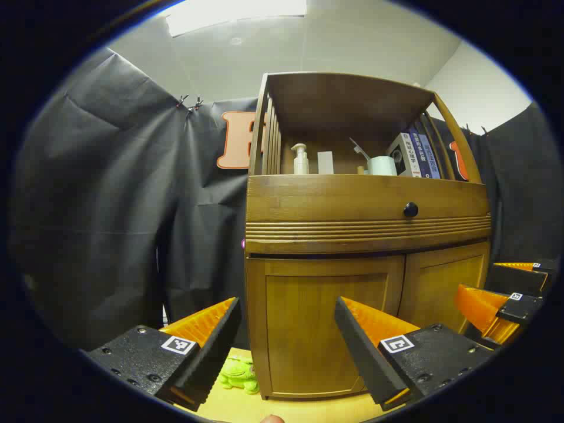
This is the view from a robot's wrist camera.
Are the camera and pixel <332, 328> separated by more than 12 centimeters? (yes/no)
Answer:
Yes
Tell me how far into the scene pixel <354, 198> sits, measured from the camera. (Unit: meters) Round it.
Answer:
It's 0.29 meters away.
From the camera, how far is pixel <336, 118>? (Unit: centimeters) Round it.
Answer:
61 centimeters.
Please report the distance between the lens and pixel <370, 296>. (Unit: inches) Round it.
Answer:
Roughly 11 inches from the viewpoint.
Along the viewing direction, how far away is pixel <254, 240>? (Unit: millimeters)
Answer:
301 millimeters or so.
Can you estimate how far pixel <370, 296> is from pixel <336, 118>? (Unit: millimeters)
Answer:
Best guess: 666 millimeters.
